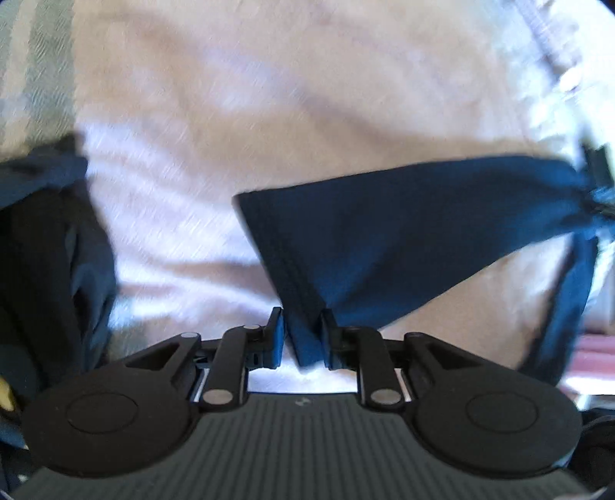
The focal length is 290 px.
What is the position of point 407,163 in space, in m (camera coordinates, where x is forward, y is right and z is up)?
(0.289, 0.108, 0.094)

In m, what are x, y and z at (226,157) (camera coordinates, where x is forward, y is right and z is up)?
(0.230, -0.070, 0.080)

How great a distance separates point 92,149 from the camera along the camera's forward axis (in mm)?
187

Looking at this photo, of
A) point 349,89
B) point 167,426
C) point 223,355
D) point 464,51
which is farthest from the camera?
point 464,51

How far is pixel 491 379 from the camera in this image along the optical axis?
61mm

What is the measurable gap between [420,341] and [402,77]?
34.0 cm

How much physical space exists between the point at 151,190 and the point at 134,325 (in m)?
0.111

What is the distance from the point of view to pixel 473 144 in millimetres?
334

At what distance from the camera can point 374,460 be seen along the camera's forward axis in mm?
44

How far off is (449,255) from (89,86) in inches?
15.45

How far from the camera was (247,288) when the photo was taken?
0.228m

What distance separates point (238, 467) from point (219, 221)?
7.98 inches

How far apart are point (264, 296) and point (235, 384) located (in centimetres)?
16.5

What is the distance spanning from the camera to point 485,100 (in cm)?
36.3

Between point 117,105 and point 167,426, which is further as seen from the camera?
point 117,105

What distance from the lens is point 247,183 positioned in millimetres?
235

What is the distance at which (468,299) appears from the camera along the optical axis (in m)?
0.301

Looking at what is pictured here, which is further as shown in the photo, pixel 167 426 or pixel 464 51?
pixel 464 51

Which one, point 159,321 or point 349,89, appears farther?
point 349,89

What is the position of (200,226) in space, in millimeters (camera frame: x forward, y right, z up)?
(219, -87, 19)

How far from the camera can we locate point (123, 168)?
198 millimetres

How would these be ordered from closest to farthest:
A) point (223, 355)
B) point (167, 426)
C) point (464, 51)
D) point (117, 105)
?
point (167, 426)
point (223, 355)
point (117, 105)
point (464, 51)

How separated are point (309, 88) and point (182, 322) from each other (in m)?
0.249
